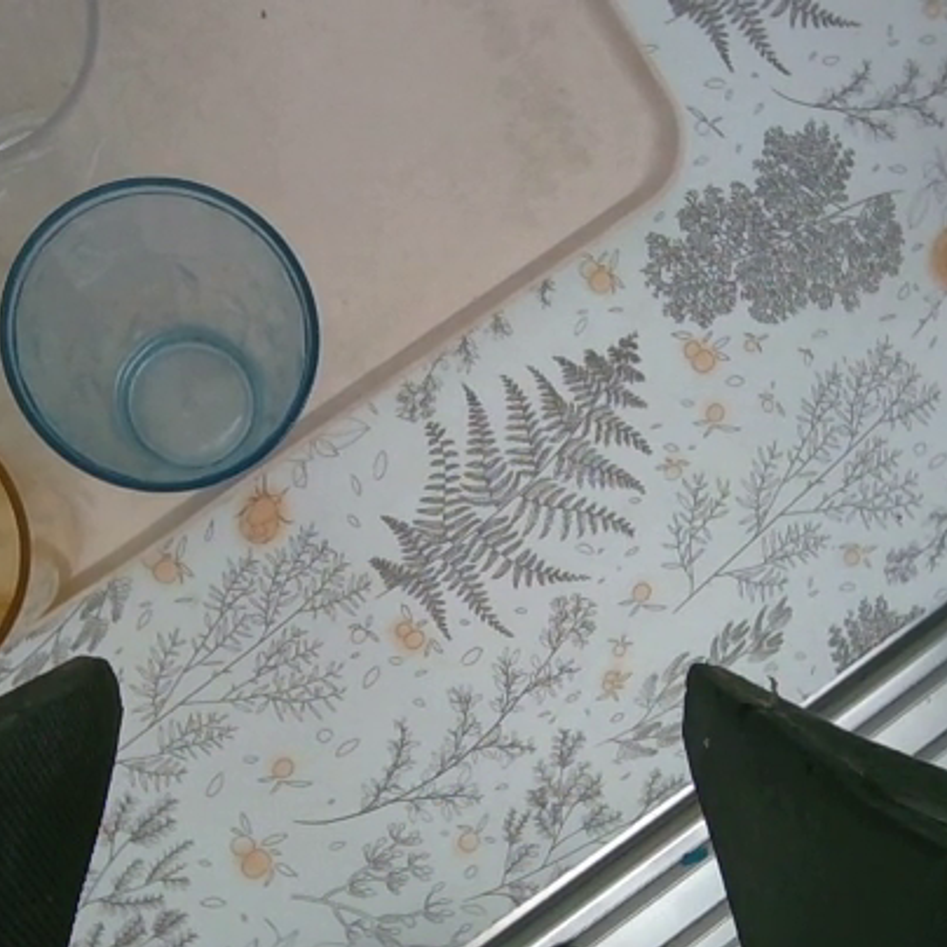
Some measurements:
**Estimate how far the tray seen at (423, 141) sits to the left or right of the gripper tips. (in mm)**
right: 9

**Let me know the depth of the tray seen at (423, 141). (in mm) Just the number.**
391

